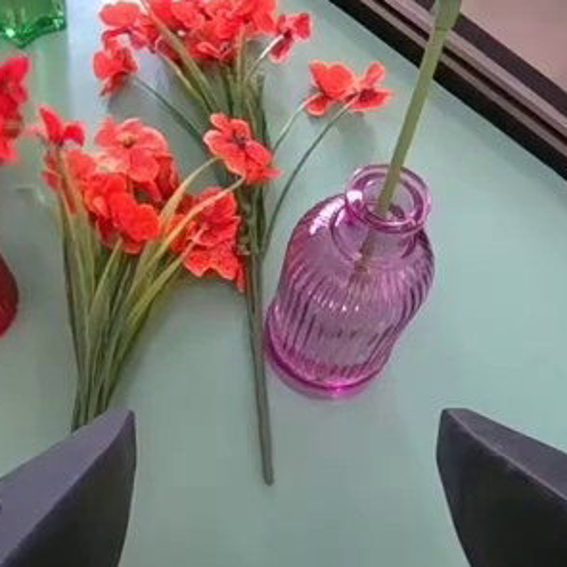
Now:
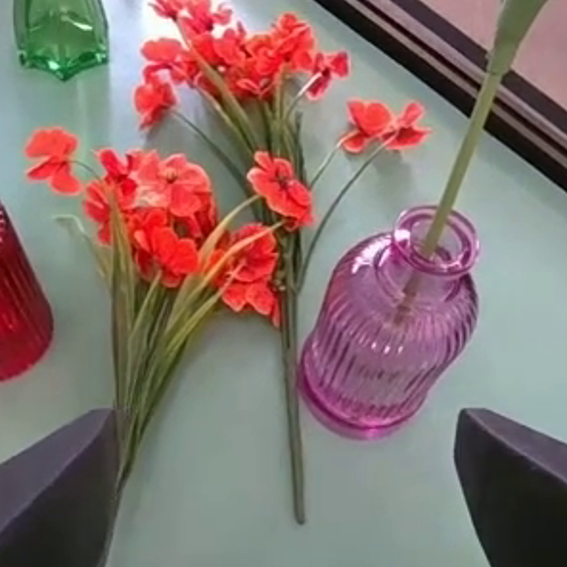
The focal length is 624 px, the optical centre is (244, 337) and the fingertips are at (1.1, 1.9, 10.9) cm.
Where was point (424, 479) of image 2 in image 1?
[388, 439]
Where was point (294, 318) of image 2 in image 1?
[258, 283]
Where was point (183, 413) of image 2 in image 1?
[151, 379]
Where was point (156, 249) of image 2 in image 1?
[115, 216]
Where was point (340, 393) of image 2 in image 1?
[302, 355]
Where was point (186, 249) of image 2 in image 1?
[146, 215]
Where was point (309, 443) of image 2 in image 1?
[275, 405]
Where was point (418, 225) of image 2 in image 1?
[371, 184]
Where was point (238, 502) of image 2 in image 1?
[207, 467]
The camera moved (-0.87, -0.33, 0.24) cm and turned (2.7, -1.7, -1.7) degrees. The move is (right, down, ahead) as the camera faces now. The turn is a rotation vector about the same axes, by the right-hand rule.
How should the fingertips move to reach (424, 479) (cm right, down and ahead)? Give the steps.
In image 1: (388, 439)
Lens distortion: small
Without the rotation = (388, 439) rotated by (-2.7, 1.7, 1.7) degrees = (405, 475)
Disparity in x = 405 - 424 = -19 px
Pixels from centre = 405 - 244 = 161 px
Depth = (focal length * move right - pixels from centre * move ahead) / disparity = (624 * (-0.87) - 161 * 0.24) / (-19) = (-542.88 - 38.64) / (-19) = -581.52 / (-19) = 30.6 cm
Right of the camera = (x - centre x) * depth / focal length = (424 - 244) * 30.6 / 624 = 8.8 cm
Down from the camera = (y - centre y) * depth / focal length = (479 - 337) * 30.6 / 624 = 7.0 cm
Offset = (right, down, depth) - fingertips = (8.8, 7.0, 30.6) - (1.1, 1.9, 10.9) = (7.7, 5.1, 19.7) cm
Between the fingers? no
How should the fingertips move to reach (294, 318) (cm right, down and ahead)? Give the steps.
In image 1: (258, 283)
Lens distortion: small
Without the rotation = (258, 283) rotated by (-2.7, 1.7, 1.7) degrees = (278, 313)
Disparity in x = 278 - 294 = -16 px
Pixels from centre = 278 - 244 = 34 px
Depth = (focal length * move right - pixels from centre * move ahead) / disparity = (624 * (-0.87) - 34 * 0.24) / (-16) = (-542.88 - 8.16) / (-16) = -551.04 / (-16) = 34.4 cm
Right of the camera = (x - centre x) * depth / focal length = (294 - 244) * 34.4 / 624 = 2.8 cm
Down from the camera = (y - centre y) * depth / focal length = (318 - 337) * 34.4 / 624 = -1.0 cm
Offset = (right, down, depth) - fingertips = (2.8, -1.0, 34.4) - (1.1, 1.9, 10.9) = (1.7, -2.9, 23.5) cm
Between the fingers? no
